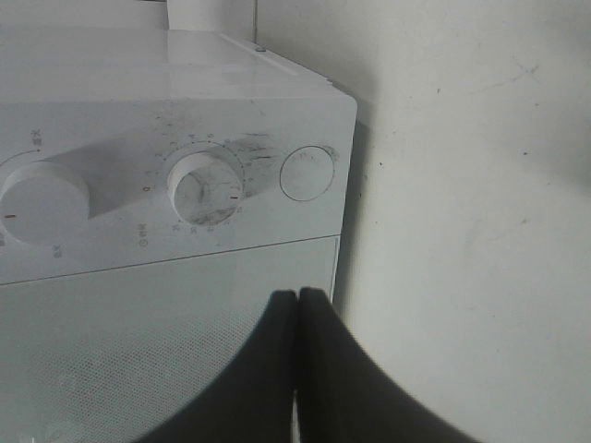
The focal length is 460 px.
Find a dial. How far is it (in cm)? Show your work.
Location: (204, 184)
Edge pixels: (170, 170), (235, 209)
Apparent size = sqrt((235 - 170)**2 + (209 - 170)**2) = 76 px
True size ~ 3.8 cm
Distance = focal length * true size / apparent size = 460 * 3.8 / 76 = 23.0 cm
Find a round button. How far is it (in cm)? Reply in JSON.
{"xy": [308, 170], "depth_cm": 27.4}
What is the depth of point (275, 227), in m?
0.283
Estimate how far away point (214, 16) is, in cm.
61.5
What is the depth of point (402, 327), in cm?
28.1
